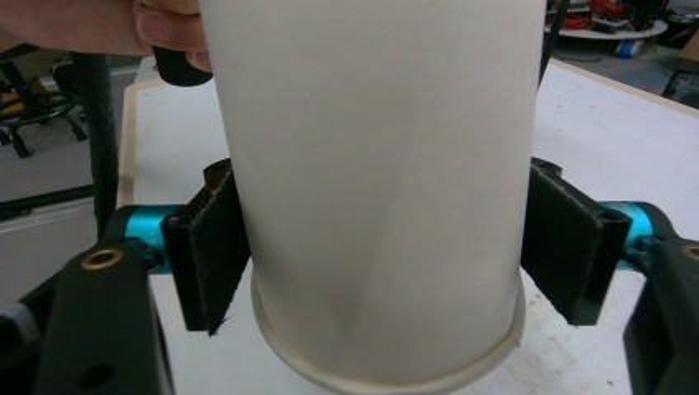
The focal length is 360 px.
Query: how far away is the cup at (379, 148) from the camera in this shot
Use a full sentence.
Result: The cup at (379, 148) appears at a camera distance of 6.3 cm.
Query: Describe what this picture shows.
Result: A robot gripper with black pads and teal parts is around an upside-down white cup above a white table, with a person's hand at the upper left.
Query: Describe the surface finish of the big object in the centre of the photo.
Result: Plain and smooth, with no printed pattern
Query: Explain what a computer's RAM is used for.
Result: RAM temporarily holds the data and programs a computer is currently using so they can be accessed quickly.
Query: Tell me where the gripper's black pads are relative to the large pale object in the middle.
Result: The black pads are on either side of the pale object, one on its left and one on its right.
